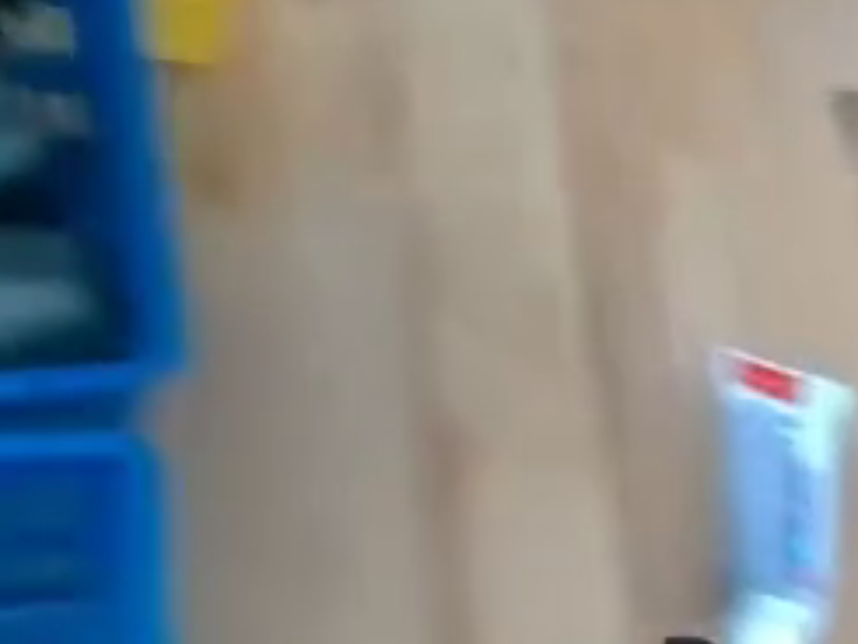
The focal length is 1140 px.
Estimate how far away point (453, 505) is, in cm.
27.9
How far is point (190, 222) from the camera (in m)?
0.30
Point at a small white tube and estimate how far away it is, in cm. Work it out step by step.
Location: (782, 411)
Opposite edges: (726, 544), (835, 544)
Apparent span = 835 - 726 = 109 px
Real span ≈ 2.8 cm
Distance from the camera = focal length * real span / apparent span = 1140 * 2.8 / 109 = 29.3 cm
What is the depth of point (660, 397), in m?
0.30
